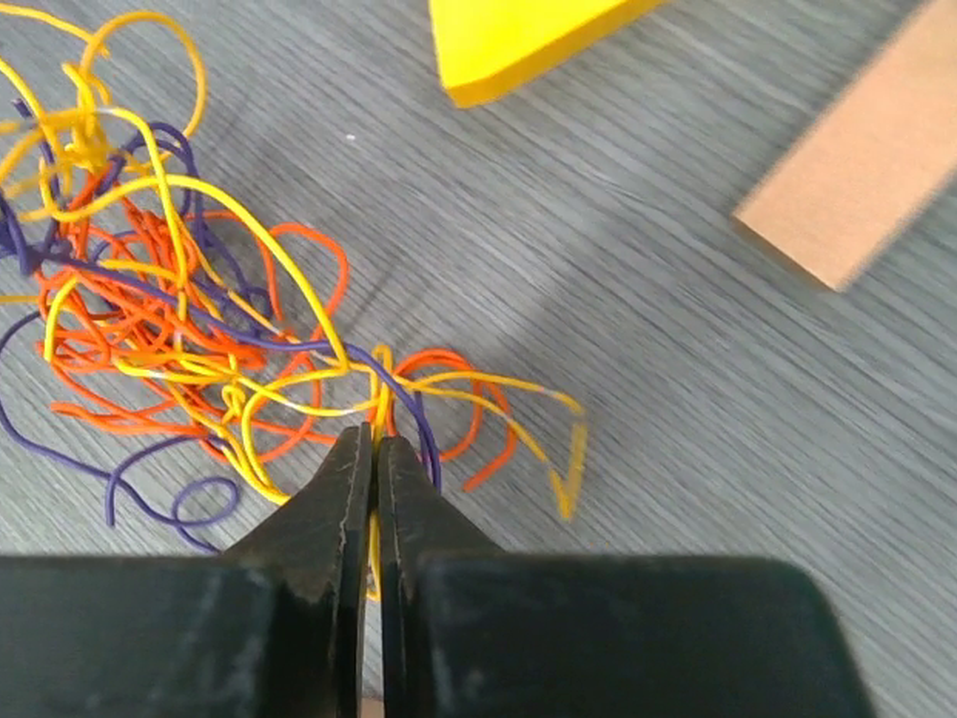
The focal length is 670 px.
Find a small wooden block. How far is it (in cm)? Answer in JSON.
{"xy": [939, 93], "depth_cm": 12.6}
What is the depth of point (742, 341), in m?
0.150
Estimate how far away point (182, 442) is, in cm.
20.0
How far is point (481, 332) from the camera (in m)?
0.169
